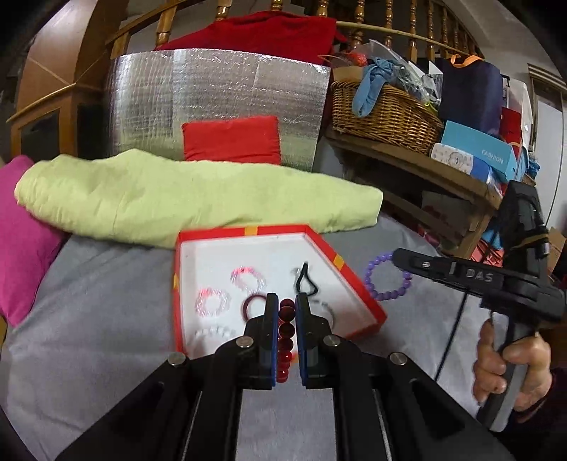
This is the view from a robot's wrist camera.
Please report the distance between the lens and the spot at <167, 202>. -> That's 34.1 cm.
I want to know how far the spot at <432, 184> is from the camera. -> The spot at <432, 184> sits about 77.0 cm away.
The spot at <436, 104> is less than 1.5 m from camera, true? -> Yes
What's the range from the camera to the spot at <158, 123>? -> 70.8 cm.
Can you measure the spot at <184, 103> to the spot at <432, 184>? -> About 111.9 cm, straight-line.
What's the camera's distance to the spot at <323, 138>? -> The depth is 101.6 cm.
